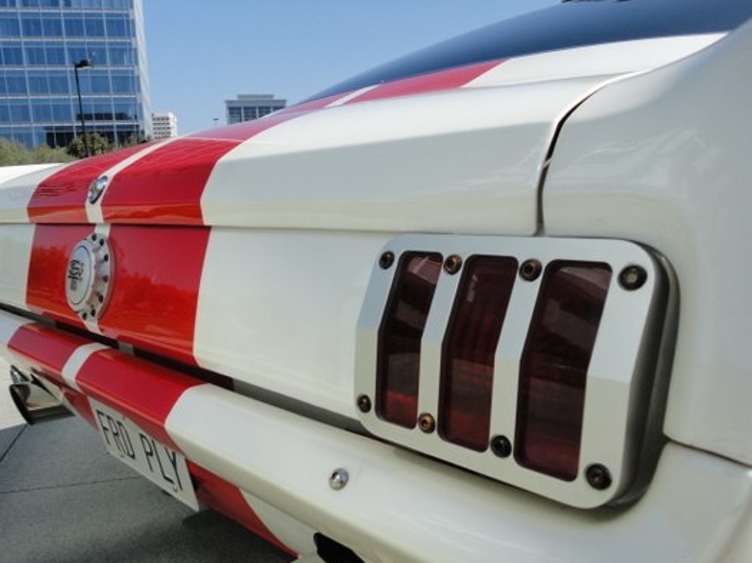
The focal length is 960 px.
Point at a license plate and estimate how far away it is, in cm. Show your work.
Location: (145, 455)
Opposite edges: (90, 403), (199, 506)
Size in pixels = sqrt((199 - 90)**2 + (506 - 403)**2) = 150 px
Actual size ~ 21.5 cm
Distance = focal length * actual size / size in pixels = 960 * 21.5 / 150 = 137.6 cm
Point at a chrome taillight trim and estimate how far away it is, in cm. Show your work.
Location: (604, 372)
Opposite edges: (360, 320), (661, 386)
Size in pixels = sqrt((661 - 360)**2 + (386 - 320)**2) = 308 px
Actual size ~ 25.8 cm
Distance = focal length * actual size / size in pixels = 960 * 25.8 / 308 = 80.4 cm
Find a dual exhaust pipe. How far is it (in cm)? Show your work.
Location: (35, 399)
Opposite edges: (12, 380), (63, 417)
Size in pixels = sqrt((63 - 12)**2 + (417 - 380)**2) = 63 px
Actual size ~ 11.7 cm
Distance = focal length * actual size / size in pixels = 960 * 11.7 / 63 = 178.3 cm
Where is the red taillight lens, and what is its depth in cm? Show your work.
Location: (558, 367)
Opposite edges: (541, 470), (578, 265)
Size in pixels = sqrt((578 - 541)**2 + (470 - 265)**2) = 208 px
Actual size ~ 18.1 cm
Distance = focal length * actual size / size in pixels = 960 * 18.1 / 208 = 83.5 cm
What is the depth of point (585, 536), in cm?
81.4
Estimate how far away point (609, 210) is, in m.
0.807
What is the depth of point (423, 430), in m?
0.909
